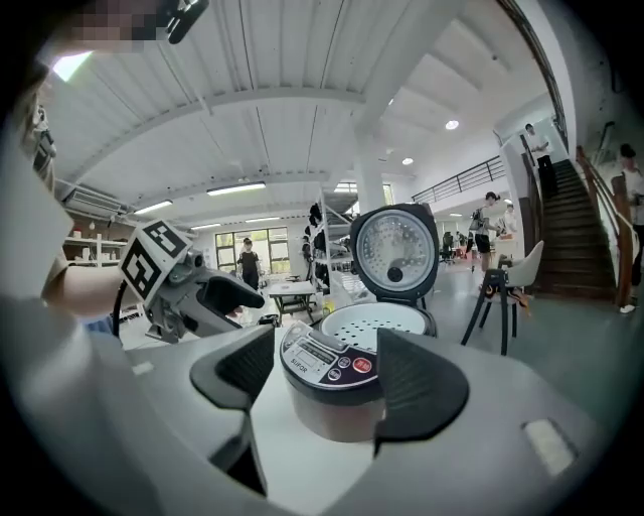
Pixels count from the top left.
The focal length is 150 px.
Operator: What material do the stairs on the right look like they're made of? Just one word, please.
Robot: Wood
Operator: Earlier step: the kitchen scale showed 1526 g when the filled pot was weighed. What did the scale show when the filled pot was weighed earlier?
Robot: The scale showed 1526 g.
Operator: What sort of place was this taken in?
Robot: A large indoor workspace
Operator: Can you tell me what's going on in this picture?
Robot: An open rice cooker with a perforated white tray sits between the black fingers of a gripper, with people, tables and a staircase in the big room behind it.
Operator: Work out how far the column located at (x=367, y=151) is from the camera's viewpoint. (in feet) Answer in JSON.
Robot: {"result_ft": 5.1}
